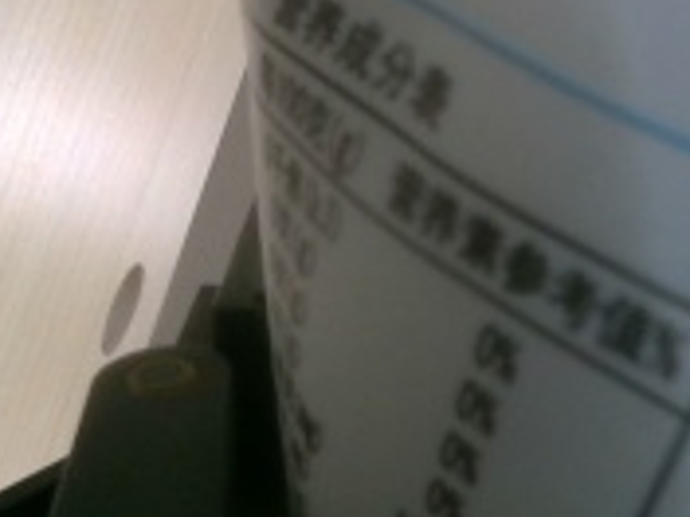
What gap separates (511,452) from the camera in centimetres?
6.2

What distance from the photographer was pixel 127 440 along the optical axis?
7.6 centimetres

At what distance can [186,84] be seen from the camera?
409 mm

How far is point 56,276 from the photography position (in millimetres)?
329

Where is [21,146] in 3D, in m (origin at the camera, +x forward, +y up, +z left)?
(0.266, 0.035, 0.100)

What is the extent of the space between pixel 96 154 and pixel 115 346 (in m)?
0.142

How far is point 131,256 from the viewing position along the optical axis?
1.369ft

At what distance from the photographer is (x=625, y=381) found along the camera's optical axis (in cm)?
5.7

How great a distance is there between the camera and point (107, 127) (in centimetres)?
33.0

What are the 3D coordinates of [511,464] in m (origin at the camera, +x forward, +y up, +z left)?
(0.062, -0.015, -0.012)

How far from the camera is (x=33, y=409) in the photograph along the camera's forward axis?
35.4 cm

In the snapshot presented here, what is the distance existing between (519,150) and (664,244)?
0.011 metres

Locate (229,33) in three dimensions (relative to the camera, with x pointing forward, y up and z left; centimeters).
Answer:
(44.8, 12.0, 6.1)

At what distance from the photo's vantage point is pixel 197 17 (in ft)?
1.284
